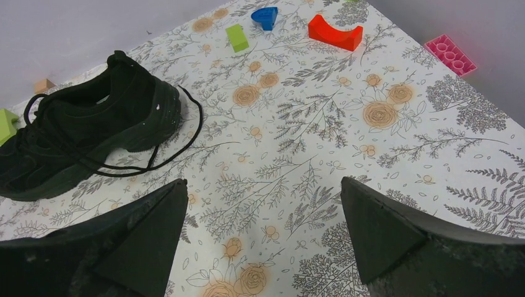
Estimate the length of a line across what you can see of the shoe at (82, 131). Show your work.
Physical span ≈ 12.5 cm
Edge pixels: (59, 90), (107, 176)
Apparent span = √((107 - 59)² + (176 - 90)²) = 98 px
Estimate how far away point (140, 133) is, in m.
0.342
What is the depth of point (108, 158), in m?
0.386
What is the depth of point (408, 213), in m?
0.092
